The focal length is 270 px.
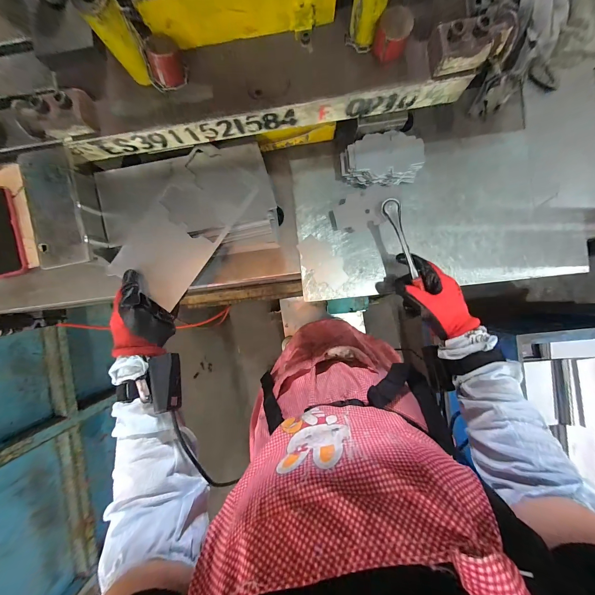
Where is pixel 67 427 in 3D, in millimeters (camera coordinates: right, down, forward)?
(-818, 463, 951)

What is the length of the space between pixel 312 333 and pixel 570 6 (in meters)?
0.737

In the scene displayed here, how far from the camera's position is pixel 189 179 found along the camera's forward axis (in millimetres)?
420

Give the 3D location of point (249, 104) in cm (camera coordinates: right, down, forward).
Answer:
(-6.6, -26.4, 36.6)

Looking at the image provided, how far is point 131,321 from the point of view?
14.68 inches

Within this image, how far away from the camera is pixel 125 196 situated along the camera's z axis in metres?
0.417

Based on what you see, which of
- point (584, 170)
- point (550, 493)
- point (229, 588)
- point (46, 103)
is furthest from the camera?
point (584, 170)

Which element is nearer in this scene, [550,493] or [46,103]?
[550,493]

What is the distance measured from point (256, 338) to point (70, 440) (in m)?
0.789

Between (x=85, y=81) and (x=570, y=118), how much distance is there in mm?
777

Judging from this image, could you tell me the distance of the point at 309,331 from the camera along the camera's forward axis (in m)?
0.706

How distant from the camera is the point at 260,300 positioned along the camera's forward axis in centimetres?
126.5

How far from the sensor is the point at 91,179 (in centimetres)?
41.6

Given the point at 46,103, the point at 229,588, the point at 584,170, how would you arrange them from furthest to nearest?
the point at 584,170
the point at 46,103
the point at 229,588

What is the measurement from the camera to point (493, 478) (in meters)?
0.324

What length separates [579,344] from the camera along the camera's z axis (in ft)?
3.466

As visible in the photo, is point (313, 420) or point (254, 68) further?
point (254, 68)

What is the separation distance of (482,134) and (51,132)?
0.674 metres

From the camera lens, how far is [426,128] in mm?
491

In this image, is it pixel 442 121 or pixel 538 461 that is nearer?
pixel 538 461

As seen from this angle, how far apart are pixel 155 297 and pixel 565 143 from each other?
0.751m

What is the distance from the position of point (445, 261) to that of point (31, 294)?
2.470 ft

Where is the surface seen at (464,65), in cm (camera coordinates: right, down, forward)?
(20.7, -28.6, 33.1)
